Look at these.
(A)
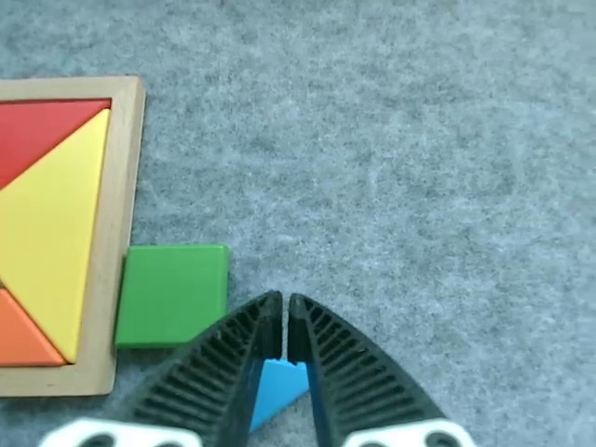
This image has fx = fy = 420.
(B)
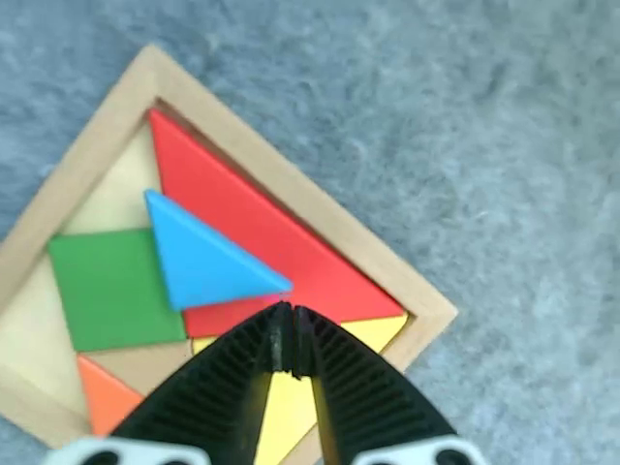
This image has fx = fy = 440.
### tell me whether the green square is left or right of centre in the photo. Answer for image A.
left

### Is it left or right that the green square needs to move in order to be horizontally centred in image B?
right

